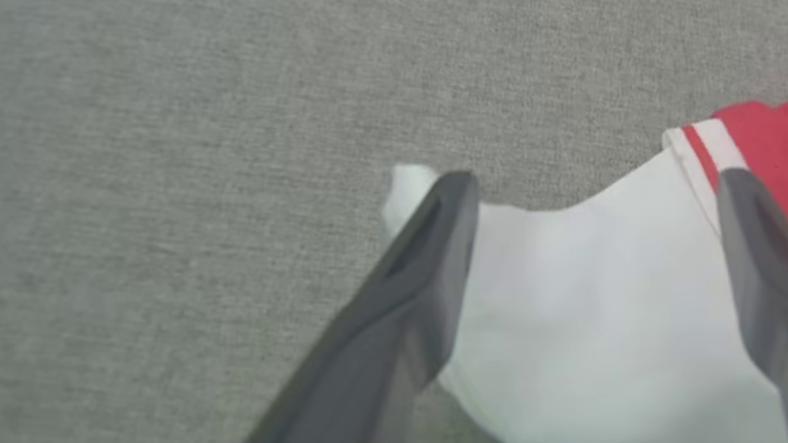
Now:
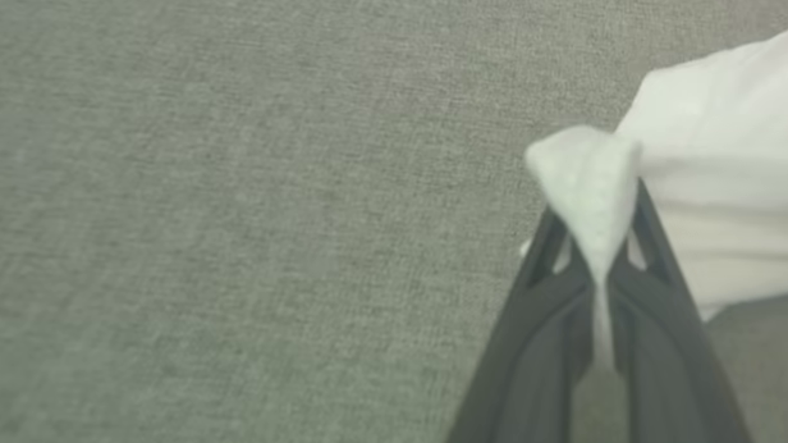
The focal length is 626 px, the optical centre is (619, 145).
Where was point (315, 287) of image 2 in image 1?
out of view
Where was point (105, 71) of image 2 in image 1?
out of view
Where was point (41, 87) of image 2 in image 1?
out of view
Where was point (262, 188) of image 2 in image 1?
out of view
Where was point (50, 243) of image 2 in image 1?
out of view
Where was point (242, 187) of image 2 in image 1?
out of view
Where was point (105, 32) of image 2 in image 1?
out of view
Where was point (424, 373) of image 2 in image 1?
out of view
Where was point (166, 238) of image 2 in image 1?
out of view
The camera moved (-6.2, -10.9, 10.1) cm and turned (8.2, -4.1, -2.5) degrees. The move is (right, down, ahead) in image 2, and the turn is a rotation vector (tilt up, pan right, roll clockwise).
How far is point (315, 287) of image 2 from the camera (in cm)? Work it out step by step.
In image 1: out of view, so can't triangulate
Depth by eye ~ 14.3 cm
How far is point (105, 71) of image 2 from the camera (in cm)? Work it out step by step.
In image 1: out of view, so can't triangulate
Depth by eye ~ 17.9 cm
